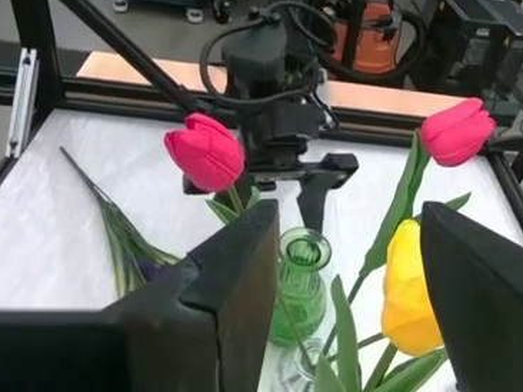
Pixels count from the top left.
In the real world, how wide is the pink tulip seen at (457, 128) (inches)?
1.8 inches
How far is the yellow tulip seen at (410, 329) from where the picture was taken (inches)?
7.5 inches
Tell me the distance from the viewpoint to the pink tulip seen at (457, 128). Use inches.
11.4 inches
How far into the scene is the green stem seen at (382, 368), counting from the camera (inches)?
9.3 inches
